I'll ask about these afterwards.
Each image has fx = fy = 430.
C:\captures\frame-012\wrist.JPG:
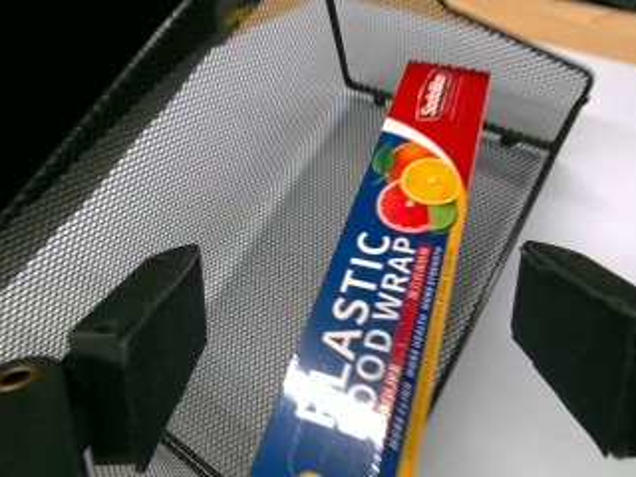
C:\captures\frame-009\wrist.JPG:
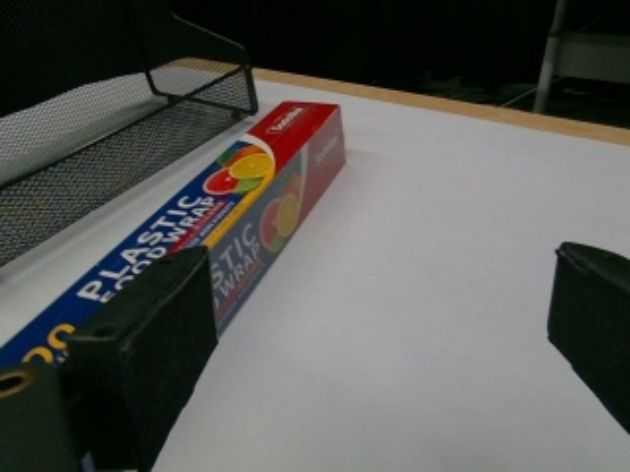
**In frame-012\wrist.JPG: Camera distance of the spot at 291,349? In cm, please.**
28.3 cm

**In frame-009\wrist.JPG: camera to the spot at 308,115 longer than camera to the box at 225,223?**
yep

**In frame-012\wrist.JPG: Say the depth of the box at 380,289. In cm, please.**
17.5 cm

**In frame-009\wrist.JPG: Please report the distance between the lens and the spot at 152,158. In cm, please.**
37.2 cm

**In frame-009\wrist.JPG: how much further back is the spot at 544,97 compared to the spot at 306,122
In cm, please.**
121.6 cm

